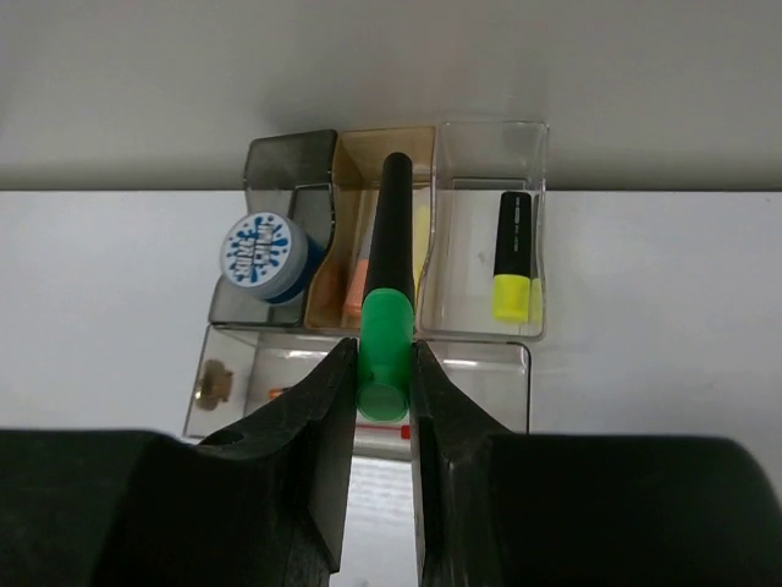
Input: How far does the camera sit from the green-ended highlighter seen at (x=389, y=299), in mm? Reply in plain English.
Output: Looking through the camera, the green-ended highlighter seen at (x=389, y=299) is about 145 millimeters away.
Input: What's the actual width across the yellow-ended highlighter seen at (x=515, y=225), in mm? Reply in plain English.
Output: A gripper closing on the yellow-ended highlighter seen at (x=515, y=225) needs an opening of about 26 millimeters.
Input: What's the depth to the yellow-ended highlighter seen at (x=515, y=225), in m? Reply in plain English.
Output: The yellow-ended highlighter seen at (x=515, y=225) lies at roughly 0.369 meters from the camera.
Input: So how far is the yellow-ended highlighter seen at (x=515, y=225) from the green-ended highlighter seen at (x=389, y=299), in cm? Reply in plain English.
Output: The yellow-ended highlighter seen at (x=515, y=225) and the green-ended highlighter seen at (x=389, y=299) sit about 24.7 centimeters from each other.
